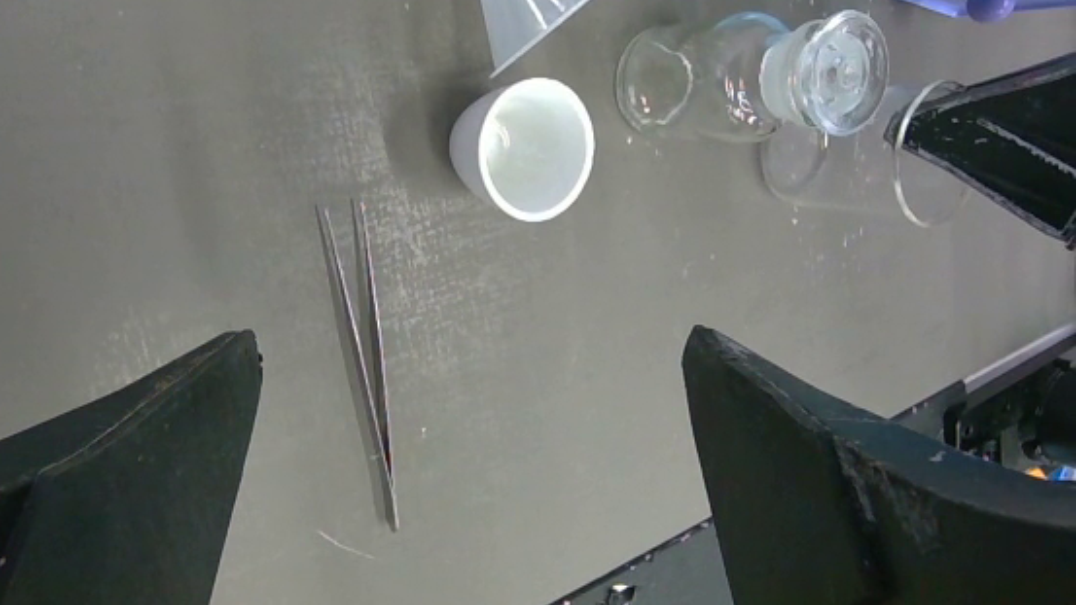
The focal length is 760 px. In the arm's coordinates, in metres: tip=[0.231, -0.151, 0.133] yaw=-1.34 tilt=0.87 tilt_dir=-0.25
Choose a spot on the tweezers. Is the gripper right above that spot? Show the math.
Tweezers: at (368, 376)
Spot straight below the gripper: (299, 271)
Offset right in the image ≈ 0.025 m
Offset up in the image ≈ -0.040 m
Image right, in the arm's axes = (cos(yaw), sin(yaw)) = (cos(-1.34), sin(-1.34)) = (0.229, -0.973)
Image up, in the arm's axes = (-sin(yaw), cos(yaw)) = (0.973, 0.229)
Move = offset right × image right + offset up × image up = 0.025 × (0.229, -0.973) + (-0.040) × (0.973, 0.229) = (-0.033, -0.033) m
Target = tip + move = (0.231, -0.151) + (-0.033, -0.033) = (0.198, -0.184) m
Distance to move = √((-0.033)² + (-0.033)²) = 0.047 m
Lined up (within 0.02 m)? 0.047 ≥ 0.02, so no
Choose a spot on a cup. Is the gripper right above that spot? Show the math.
Cup: at (524, 142)
Spot straight below the gripper: (299, 271)
Offset right in the image ≈ 0.078 m
Offset up in the image ≈ 0.042 m
Image right, in the arm's axes = (cos(yaw), sin(yaw)) = (cos(-1.34), sin(-1.34)) = (0.229, -0.973)
Image up, in the arm's axes = (-sin(yaw), cos(yaw)) = (0.973, 0.229)
Move = offset right × image right + offset up × image up = 0.078 × (0.229, -0.973) + 0.042 × (0.973, 0.229) = (0.059, -0.066) m
Target = tip + move = (0.231, -0.151) + (0.059, -0.066) = (0.290, -0.217) m
Distance to move = √(0.059² + (-0.066)²) = 0.089 m
Lined up (within 0.02 m)? 0.089 ≥ 0.02, so no
